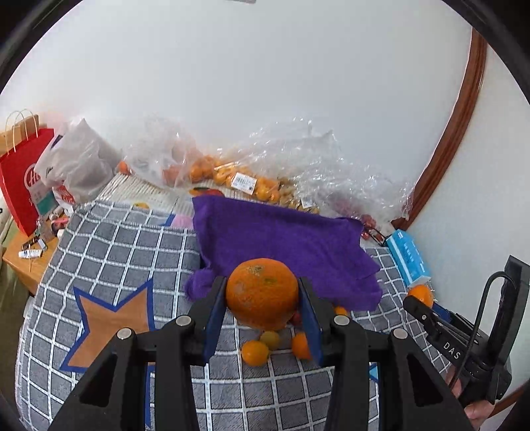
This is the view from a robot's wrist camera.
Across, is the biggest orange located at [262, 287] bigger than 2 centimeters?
Yes.
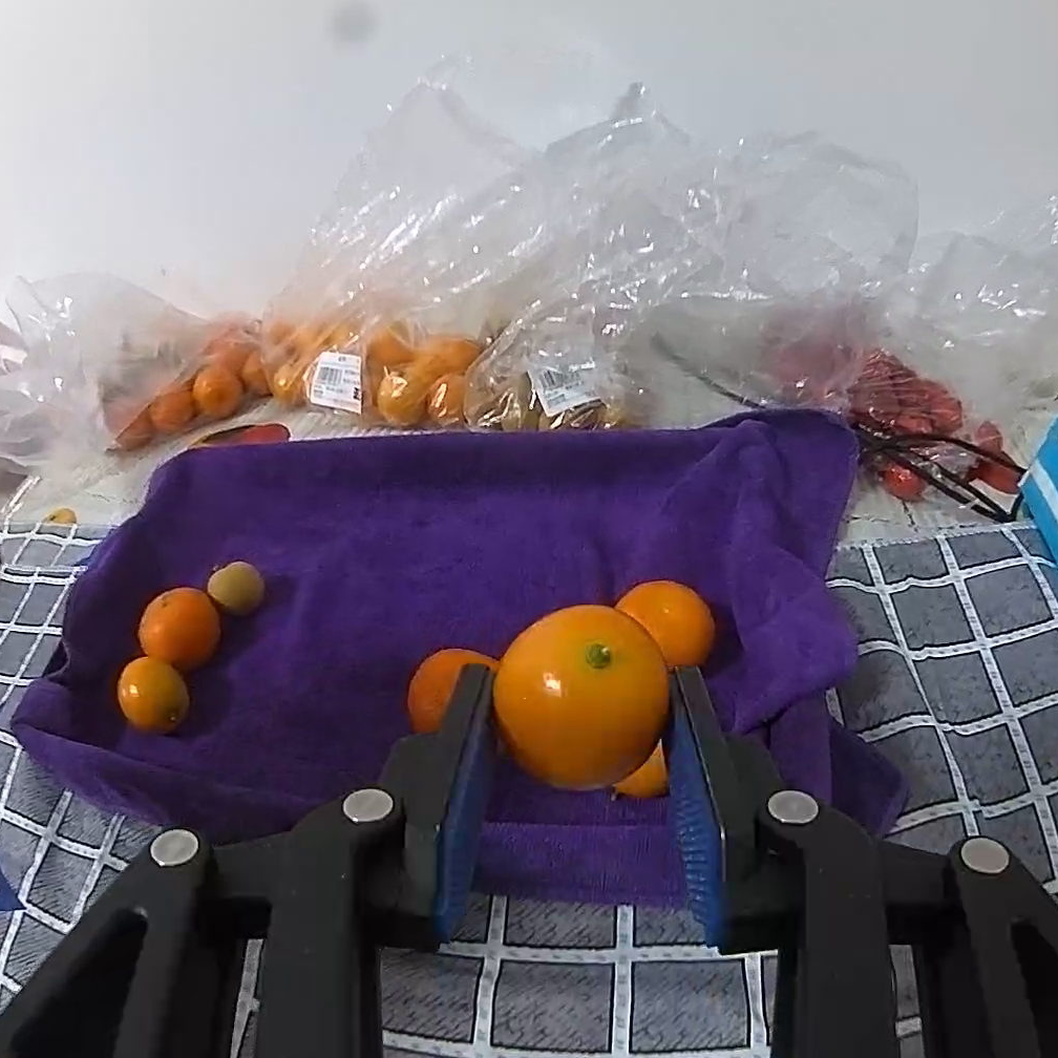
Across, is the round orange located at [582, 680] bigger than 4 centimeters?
No.
